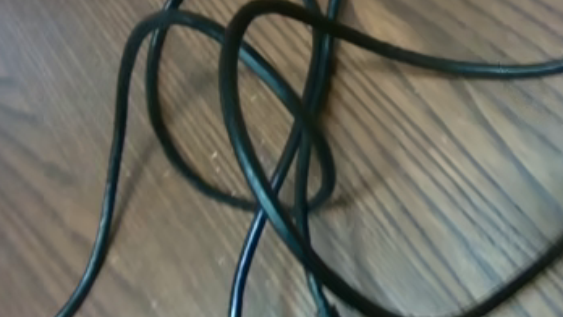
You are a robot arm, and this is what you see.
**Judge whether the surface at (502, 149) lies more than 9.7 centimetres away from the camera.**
Yes

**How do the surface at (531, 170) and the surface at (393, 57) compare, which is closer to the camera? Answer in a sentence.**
In the depth comparison of the surface at (531, 170) and the surface at (393, 57), the closer one is the surface at (531, 170).

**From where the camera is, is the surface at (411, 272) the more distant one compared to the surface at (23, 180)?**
No

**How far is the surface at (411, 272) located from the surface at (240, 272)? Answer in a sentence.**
As the crow flies, the surface at (411, 272) to the surface at (240, 272) is 7.0 centimetres.

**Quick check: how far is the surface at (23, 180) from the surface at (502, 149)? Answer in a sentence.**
The straight-line distance between the surface at (23, 180) and the surface at (502, 149) is 25.1 centimetres.

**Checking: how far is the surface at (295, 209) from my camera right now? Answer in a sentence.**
The range from the camera to the surface at (295, 209) is 20.7 centimetres.

